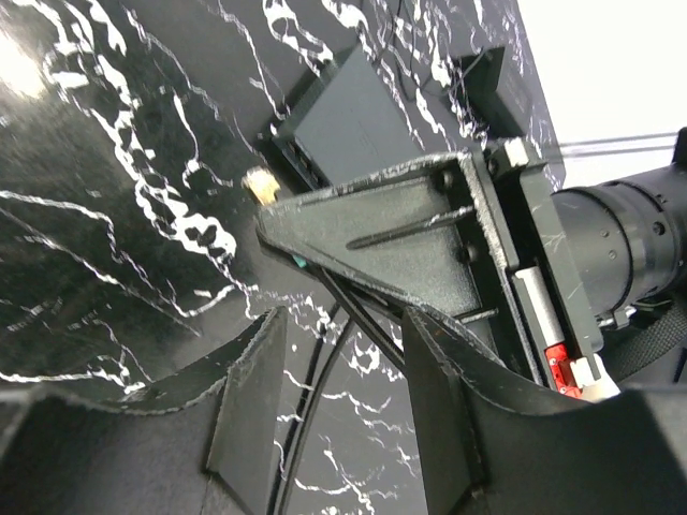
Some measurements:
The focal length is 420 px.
Q: Estimate, in the real 3D scene, the distance from point (608, 195) to point (547, 354).
A. 7.7 cm B. 13.7 cm
A: A
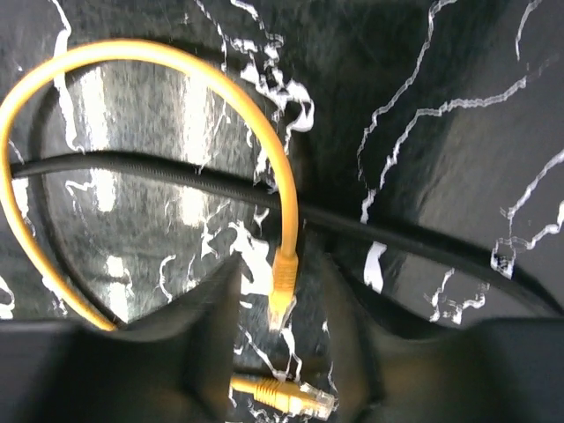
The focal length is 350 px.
Q: Estimate, in the real 3D scene, the distance from point (306, 222) to point (380, 87).
A. 6.0 cm B. 3.7 cm
A: A
